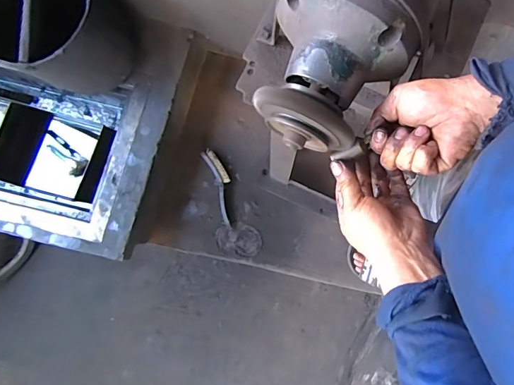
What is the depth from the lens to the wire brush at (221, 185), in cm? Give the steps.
Edge pixels: (206, 149), (231, 229)
Real span across the view ≈ 28.0 cm
Span in the image = √((231 - 206)² + (229 - 149)²) = 84 px
Focal length ≈ 400 px
Distance from the camera = focal length · real span / span in the image = 400 · 28.0 / 84 = 133.3 cm
